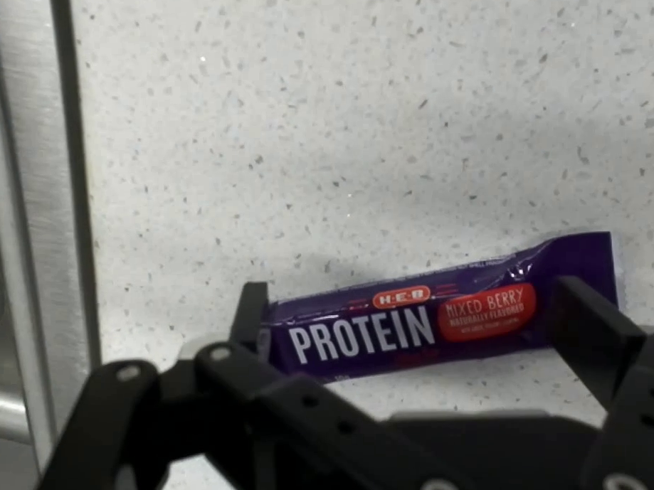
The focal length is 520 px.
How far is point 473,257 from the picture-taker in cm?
20.4

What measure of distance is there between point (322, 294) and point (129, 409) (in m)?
0.128

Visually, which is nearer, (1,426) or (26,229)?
(26,229)

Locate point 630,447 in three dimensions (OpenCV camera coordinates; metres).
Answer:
(0.045, 0.030, 0.078)

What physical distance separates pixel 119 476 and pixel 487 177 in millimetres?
154

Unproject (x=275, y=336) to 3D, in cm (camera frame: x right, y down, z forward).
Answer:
(-2.1, 3.7, 21.3)

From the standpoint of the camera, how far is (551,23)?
16.5 cm

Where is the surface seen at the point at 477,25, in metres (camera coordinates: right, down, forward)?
(0.048, -0.071, 0.169)

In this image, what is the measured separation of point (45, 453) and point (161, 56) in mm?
245

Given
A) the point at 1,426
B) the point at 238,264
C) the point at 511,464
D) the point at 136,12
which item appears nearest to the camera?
the point at 511,464

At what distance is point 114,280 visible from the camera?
9.30 inches

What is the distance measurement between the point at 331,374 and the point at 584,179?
0.399ft

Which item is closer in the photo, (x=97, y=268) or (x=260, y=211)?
(x=260, y=211)

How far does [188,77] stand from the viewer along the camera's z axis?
190 millimetres

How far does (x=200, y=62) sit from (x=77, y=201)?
8.4 cm

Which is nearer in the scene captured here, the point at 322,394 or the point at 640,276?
the point at 322,394

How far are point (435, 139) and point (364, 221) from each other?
0.136 feet

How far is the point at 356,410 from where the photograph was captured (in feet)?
0.289

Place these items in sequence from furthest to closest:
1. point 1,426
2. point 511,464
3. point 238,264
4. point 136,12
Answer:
1. point 1,426
2. point 238,264
3. point 136,12
4. point 511,464

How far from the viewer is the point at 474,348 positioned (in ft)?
0.657

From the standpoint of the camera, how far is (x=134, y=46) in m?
0.188

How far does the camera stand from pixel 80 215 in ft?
0.729

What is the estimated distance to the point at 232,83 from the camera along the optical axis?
0.619 feet
